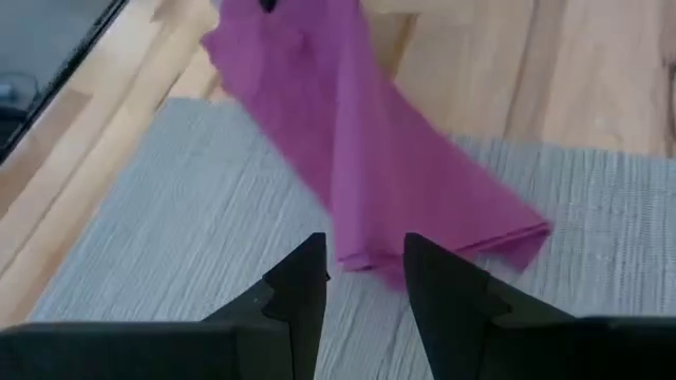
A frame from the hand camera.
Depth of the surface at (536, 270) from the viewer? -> Looks like 15 centimetres.
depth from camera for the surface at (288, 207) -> 20 centimetres, roughly.
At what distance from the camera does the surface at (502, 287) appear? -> Depth: 7 centimetres.
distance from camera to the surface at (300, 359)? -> About 6 centimetres.
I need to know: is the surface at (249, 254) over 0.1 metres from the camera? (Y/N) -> Y
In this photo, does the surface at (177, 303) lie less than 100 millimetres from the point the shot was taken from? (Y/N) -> N
